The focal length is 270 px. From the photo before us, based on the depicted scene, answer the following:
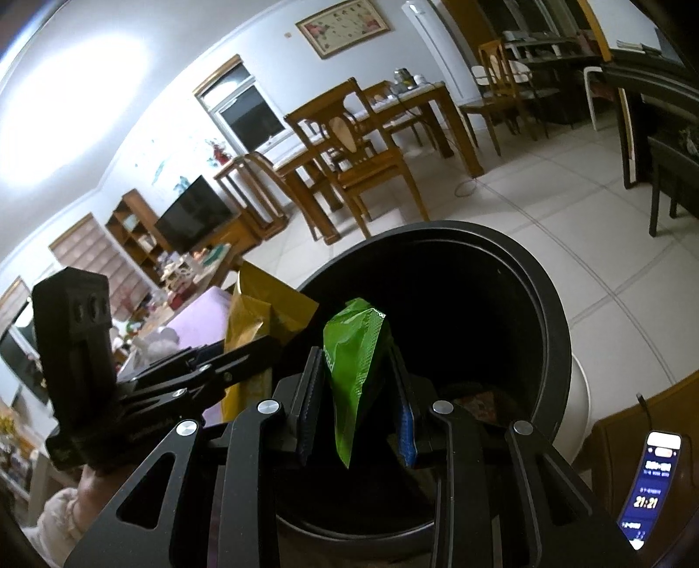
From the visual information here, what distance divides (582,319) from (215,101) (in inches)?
175.13

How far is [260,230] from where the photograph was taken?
135.69 inches

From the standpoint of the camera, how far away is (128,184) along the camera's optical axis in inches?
124.91

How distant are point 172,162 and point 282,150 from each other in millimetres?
1779

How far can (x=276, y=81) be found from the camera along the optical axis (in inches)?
105.42

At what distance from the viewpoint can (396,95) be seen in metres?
1.59

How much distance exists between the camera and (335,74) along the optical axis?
2.66 metres

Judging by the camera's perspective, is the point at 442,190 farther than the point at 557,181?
Yes

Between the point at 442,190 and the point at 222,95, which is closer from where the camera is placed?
the point at 442,190

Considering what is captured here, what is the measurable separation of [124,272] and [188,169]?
82.39 inches

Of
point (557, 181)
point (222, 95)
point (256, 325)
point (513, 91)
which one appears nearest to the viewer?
point (256, 325)

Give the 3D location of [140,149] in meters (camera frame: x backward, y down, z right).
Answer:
(-2.876, -2.302, -3.336)

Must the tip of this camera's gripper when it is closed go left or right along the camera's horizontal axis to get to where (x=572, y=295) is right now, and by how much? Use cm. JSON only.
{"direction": "right", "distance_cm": 93.0}

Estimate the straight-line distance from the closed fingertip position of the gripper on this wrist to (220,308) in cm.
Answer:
42.5

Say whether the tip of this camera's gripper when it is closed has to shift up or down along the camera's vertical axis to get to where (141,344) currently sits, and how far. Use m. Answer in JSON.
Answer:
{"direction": "down", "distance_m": 0.053}

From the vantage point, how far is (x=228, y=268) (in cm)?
224.2

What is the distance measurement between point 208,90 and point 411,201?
3.33m

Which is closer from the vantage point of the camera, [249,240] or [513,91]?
[513,91]

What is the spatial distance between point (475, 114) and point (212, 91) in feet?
11.53

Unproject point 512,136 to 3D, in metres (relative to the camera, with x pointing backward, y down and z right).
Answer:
(-2.072, -1.612, 1.670)

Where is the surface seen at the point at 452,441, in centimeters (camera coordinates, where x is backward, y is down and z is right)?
(-6.0, 3.9, 2.7)

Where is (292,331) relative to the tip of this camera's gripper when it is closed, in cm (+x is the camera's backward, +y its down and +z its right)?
(-7.0, -0.8, -4.4)

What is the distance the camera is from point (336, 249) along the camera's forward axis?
2.18 metres

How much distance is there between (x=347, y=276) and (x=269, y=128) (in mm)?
3786

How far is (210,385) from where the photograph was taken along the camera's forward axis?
13.5 cm

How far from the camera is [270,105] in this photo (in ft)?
9.52

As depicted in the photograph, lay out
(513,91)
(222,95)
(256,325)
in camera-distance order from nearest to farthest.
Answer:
(256,325)
(513,91)
(222,95)
